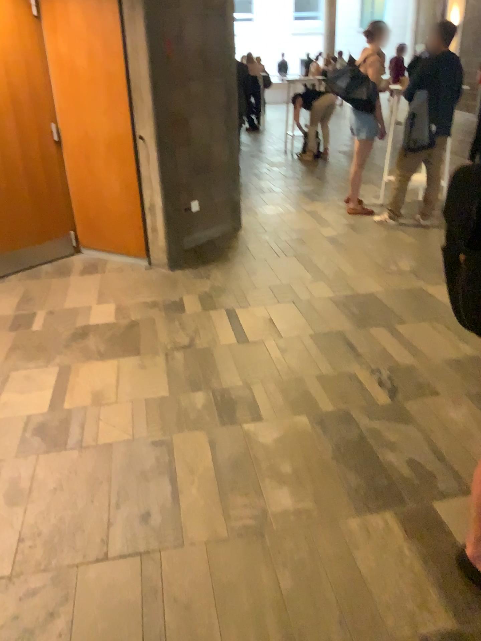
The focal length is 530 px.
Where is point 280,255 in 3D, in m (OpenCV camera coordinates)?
(0.35, -0.50, 4.57)

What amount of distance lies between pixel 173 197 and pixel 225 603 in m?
3.26

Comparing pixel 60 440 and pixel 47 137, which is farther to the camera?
pixel 47 137

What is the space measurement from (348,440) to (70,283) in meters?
2.65

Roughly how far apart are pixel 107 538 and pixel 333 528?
781 mm

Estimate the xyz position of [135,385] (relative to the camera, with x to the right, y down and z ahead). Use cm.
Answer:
(-53, 37, 274)

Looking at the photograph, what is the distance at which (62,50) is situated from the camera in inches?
154

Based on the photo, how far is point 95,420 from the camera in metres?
2.46

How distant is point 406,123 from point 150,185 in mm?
2313

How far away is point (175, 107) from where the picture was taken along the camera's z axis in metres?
4.23

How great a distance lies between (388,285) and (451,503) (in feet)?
7.12

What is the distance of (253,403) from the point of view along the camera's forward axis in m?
2.57

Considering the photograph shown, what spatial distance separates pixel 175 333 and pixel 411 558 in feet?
6.39

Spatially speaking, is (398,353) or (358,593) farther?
(398,353)

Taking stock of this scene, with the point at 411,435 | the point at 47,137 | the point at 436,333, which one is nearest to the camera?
the point at 411,435

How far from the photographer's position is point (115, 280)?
4.14 metres

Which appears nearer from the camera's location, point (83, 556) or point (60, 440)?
point (83, 556)

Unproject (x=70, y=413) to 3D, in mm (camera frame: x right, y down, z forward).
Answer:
(-802, 472, 2527)

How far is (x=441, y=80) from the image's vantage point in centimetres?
448

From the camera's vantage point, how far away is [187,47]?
13.7 feet

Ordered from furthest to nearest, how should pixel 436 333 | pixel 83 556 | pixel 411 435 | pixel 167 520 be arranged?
pixel 436 333 > pixel 411 435 > pixel 167 520 > pixel 83 556

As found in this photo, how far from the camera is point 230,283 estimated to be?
405cm

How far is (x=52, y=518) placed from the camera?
6.32ft
